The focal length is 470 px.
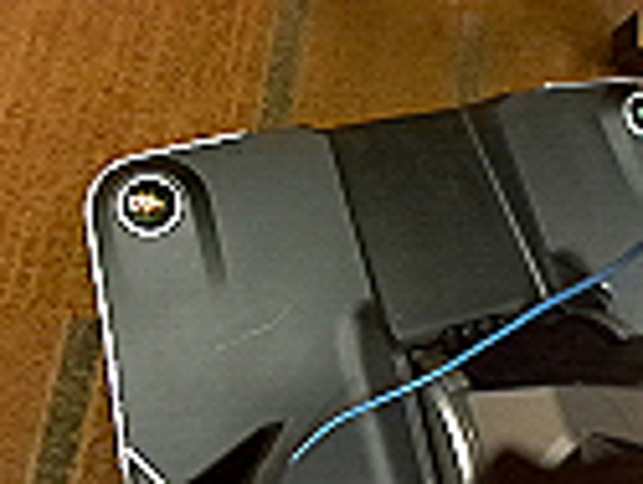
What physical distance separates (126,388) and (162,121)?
1.416ft

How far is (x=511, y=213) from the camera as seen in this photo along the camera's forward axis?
1.604 ft

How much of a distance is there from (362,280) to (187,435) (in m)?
0.19

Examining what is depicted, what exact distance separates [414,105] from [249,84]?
0.27 metres

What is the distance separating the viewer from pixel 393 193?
19.00 inches

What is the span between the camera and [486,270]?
0.47 meters

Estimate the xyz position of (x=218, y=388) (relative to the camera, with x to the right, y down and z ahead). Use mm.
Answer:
(-85, 123, 399)

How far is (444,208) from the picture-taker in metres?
0.48

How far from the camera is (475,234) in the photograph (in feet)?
1.57

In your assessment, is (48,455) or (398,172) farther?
(48,455)

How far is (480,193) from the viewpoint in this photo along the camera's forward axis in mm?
494

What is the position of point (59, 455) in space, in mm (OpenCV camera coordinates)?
(-329, 270, 614)

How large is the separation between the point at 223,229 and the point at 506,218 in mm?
293

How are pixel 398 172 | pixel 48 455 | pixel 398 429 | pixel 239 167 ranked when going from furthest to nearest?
1. pixel 48 455
2. pixel 398 172
3. pixel 239 167
4. pixel 398 429

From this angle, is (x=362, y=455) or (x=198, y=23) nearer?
(x=362, y=455)

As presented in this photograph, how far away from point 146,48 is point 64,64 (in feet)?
0.37

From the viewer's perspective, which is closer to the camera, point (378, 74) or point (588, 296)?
point (588, 296)

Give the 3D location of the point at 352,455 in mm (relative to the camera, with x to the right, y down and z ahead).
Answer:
(26, 178, 387)

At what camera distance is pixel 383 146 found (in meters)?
0.50

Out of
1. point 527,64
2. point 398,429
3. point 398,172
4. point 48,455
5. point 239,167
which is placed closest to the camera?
point 398,429

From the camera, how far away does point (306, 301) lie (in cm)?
41.7

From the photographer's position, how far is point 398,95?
768mm

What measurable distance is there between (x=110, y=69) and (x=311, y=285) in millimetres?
500
